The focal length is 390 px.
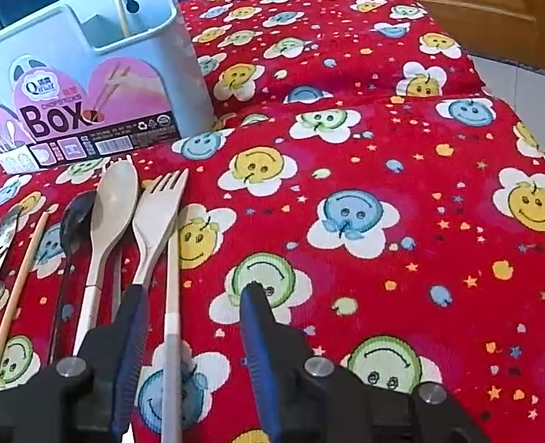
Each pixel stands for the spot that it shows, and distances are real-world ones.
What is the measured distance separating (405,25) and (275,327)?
287 millimetres

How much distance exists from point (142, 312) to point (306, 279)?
69 mm

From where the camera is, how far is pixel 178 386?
0.412ft

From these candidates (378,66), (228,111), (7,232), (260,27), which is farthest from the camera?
(260,27)

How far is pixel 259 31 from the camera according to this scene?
32.3 cm

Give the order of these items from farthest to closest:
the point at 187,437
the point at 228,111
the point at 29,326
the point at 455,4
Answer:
1. the point at 455,4
2. the point at 228,111
3. the point at 29,326
4. the point at 187,437

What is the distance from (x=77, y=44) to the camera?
0.188 meters

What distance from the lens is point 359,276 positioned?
0.148 metres

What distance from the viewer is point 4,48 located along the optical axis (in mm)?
184

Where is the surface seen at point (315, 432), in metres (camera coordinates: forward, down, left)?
(0.072, 0.044, -0.011)

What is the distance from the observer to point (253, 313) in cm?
10.7

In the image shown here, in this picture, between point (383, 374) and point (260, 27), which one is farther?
point (260, 27)

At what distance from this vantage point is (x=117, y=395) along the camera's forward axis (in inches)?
2.84

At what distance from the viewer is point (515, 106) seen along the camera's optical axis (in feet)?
3.446

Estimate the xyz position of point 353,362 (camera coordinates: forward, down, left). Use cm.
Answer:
(12.6, 4.8, -3.0)

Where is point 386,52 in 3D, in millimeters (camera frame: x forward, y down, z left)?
(257, -121, -90)

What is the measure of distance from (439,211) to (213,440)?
0.128 meters

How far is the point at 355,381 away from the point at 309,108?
192mm

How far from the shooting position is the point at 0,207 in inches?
8.98

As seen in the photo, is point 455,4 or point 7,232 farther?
point 455,4

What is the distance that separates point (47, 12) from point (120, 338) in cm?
19.4

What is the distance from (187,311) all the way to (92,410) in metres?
0.085

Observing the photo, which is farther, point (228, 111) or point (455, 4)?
point (455, 4)
